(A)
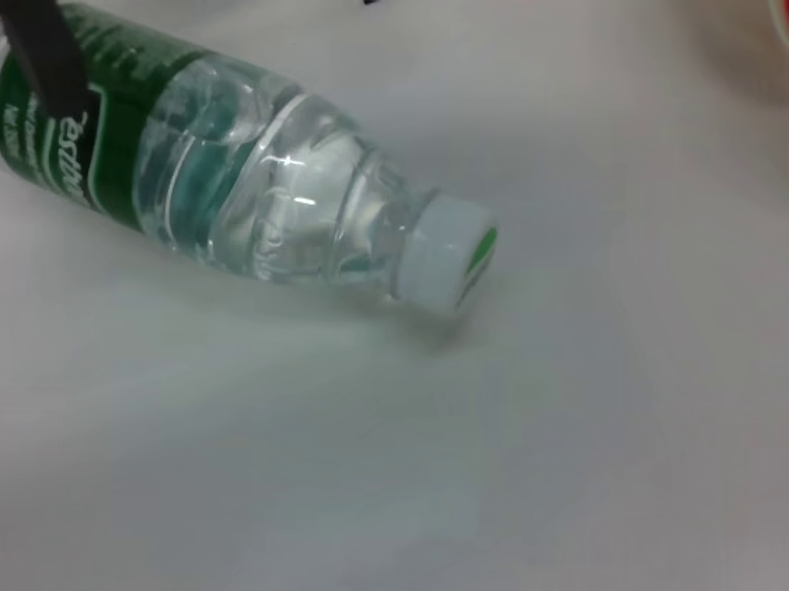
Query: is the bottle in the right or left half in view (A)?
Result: Left.
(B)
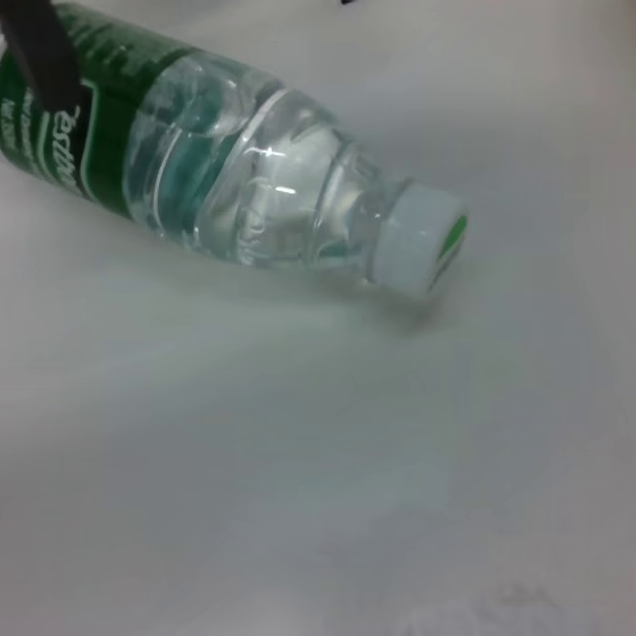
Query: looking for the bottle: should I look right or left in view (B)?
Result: Left.
